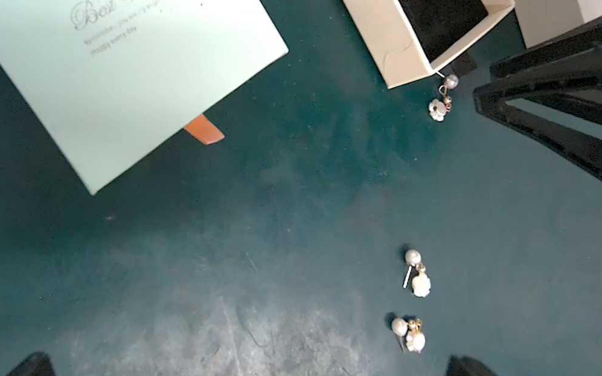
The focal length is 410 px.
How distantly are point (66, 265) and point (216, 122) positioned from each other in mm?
83

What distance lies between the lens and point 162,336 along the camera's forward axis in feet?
0.557

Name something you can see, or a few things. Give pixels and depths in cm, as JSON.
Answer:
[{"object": "mint square box", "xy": [96, 9], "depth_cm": 12.4}]

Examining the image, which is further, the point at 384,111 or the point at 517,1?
the point at 517,1

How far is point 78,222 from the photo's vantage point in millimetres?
154

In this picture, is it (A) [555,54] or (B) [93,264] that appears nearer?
(B) [93,264]

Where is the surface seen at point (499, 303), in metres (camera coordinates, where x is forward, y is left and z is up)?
(0.263, -0.115, -0.063)

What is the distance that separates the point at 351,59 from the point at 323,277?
0.107m

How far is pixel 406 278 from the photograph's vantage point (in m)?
0.231

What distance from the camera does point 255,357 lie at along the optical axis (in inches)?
7.47

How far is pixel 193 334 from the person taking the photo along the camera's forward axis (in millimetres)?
176

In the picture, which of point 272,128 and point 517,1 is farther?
point 517,1

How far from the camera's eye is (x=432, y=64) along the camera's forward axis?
0.211 m

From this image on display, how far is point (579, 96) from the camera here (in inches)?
8.36

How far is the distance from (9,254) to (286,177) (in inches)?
4.70

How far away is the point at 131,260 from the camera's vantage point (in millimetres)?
164

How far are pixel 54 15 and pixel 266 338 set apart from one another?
0.152 metres

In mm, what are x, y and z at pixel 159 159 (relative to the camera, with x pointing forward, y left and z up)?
(168, 62, 12)
